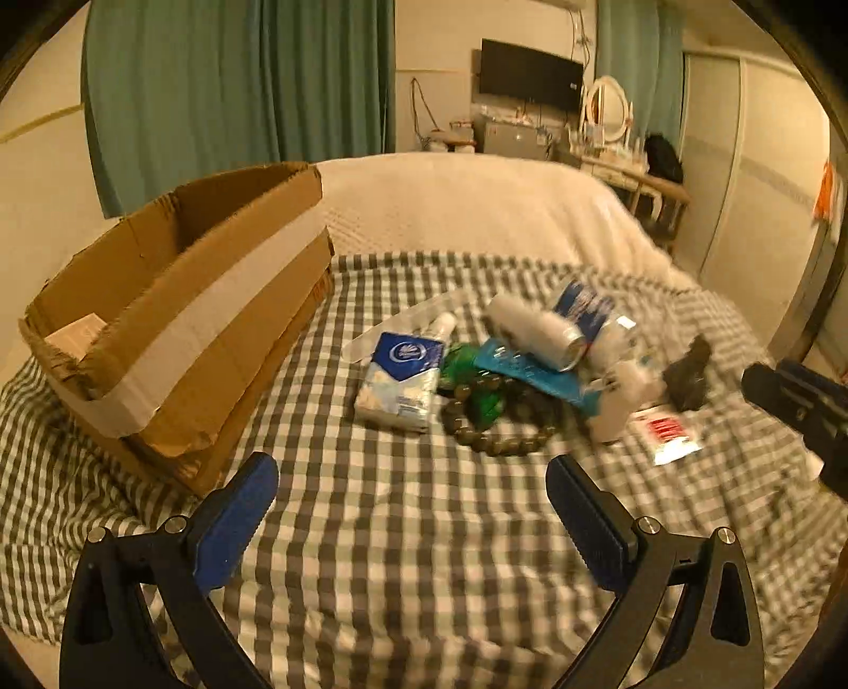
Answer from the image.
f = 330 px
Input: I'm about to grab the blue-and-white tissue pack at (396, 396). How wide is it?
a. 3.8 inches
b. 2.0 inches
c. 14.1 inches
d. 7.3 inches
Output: b
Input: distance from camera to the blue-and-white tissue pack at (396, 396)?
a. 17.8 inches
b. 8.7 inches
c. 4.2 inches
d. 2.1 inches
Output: b
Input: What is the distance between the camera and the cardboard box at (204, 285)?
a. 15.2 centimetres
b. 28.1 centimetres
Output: a
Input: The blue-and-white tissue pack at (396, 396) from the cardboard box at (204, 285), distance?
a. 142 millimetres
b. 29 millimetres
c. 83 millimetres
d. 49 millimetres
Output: a
